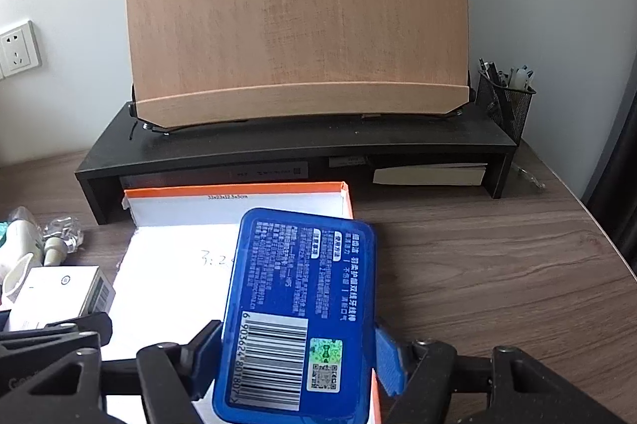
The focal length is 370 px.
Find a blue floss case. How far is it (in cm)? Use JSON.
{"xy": [299, 311], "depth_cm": 12.7}
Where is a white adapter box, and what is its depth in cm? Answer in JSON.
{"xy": [59, 295], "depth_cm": 17.9}
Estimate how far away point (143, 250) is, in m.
0.367
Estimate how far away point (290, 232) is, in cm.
13.9
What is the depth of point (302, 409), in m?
0.111
